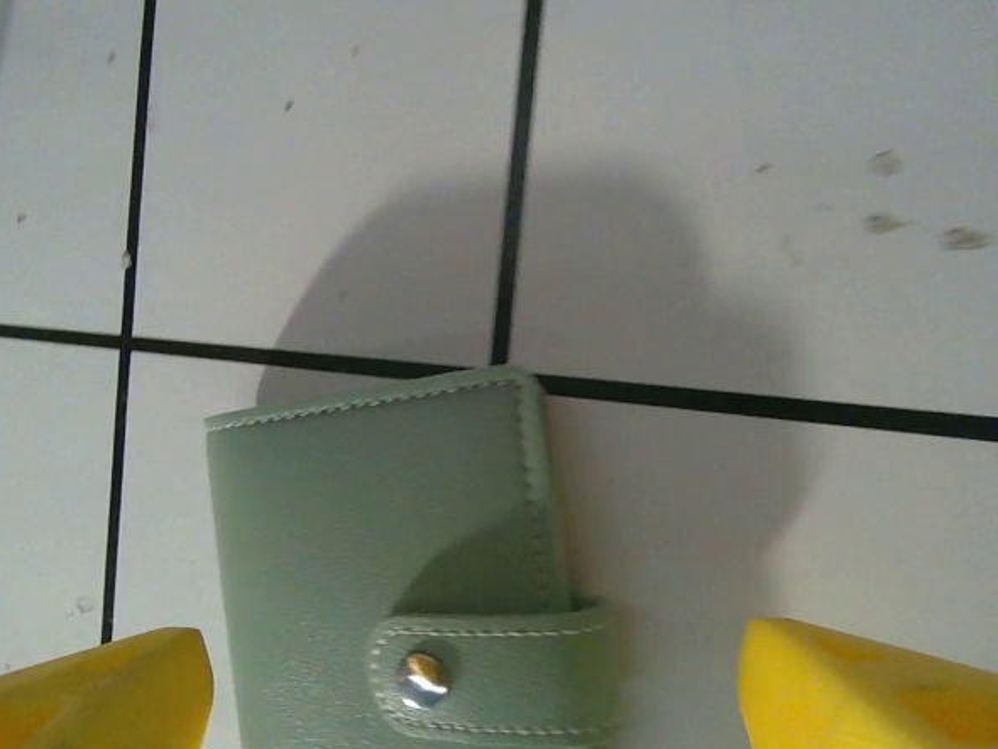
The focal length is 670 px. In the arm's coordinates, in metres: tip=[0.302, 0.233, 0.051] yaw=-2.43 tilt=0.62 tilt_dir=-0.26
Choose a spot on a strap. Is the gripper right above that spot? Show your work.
Strap: pixel (530, 677)
Spot straight below the gripper: (515, 621)
Error right in the picture ≈ 0.002 m
Error up in the picture ≈ -0.008 m
Picture right, in the arm's axes = (cos(yaw), sin(yaw)) = (cos(-2.43), sin(-2.43)) = (-0.757, -0.653)
Picture up, in the arm's axes = (-sin(yaw), cos(yaw)) = (0.653, -0.757)
Move = error right × picture right + error up × picture up = 0.002 × (-0.757, -0.653) + (-0.008) × (0.653, -0.757) = (-0.007, 0.005) m
New position = tip + move = (0.302, 0.233) + (-0.007, 0.005) = (0.295, 0.238) m
Distance to move = √((-0.007)² + 0.005²) = 0.009 m
Lined up (within 0.02 m)? 0.009 < 0.02, so yes
